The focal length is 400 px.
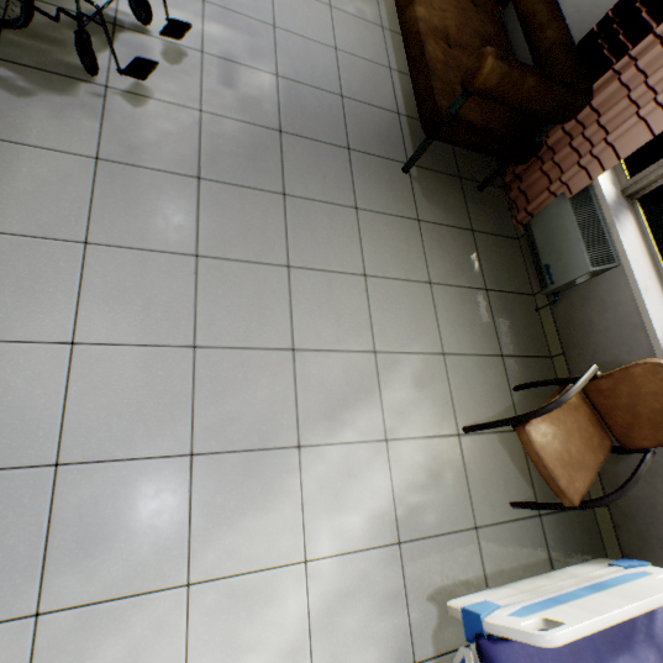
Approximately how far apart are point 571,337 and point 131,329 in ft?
9.14

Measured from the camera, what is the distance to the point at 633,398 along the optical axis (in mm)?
2013

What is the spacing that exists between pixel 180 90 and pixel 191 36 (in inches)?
19.6

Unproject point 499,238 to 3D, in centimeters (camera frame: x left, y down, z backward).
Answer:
(-134, -74, -313)

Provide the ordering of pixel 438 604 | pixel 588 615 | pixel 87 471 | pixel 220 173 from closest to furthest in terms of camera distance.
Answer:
pixel 588 615 → pixel 87 471 → pixel 438 604 → pixel 220 173

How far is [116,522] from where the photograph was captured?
158cm

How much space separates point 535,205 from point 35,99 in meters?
3.15

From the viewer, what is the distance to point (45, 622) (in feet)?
4.64

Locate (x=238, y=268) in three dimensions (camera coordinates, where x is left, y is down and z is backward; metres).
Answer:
(0.50, -0.34, -2.15)

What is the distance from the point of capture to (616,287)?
2.51 m

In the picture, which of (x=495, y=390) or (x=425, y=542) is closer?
(x=425, y=542)

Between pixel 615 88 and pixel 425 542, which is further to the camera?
pixel 615 88

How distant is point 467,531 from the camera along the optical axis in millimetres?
2172

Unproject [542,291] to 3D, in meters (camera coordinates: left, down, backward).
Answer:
(-1.54, -0.29, -2.87)

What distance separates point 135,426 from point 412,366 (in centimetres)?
152

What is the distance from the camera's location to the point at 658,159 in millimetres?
2433

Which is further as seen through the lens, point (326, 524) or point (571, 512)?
point (571, 512)

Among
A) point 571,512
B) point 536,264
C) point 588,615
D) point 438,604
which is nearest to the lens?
point 588,615

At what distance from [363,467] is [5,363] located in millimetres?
1656

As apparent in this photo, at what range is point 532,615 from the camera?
1.45 m

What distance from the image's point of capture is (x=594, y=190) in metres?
2.67

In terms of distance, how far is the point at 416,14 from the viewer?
272 centimetres

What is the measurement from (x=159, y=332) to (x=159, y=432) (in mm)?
464
